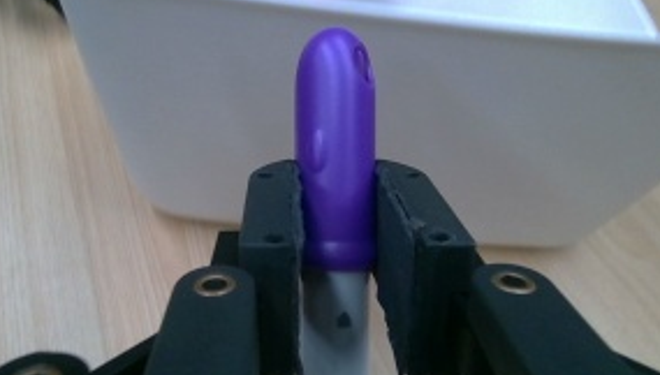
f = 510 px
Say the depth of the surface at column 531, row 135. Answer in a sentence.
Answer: The camera is separated from the surface at column 531, row 135 by 7.1 in.
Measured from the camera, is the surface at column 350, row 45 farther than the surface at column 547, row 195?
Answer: no
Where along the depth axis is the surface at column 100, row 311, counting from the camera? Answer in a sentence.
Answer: In camera coordinates, the surface at column 100, row 311 has a depth of 8.8 in.
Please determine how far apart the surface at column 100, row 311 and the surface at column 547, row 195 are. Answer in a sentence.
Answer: Taking depth into account, the surface at column 100, row 311 and the surface at column 547, row 195 are 8.0 in apart.
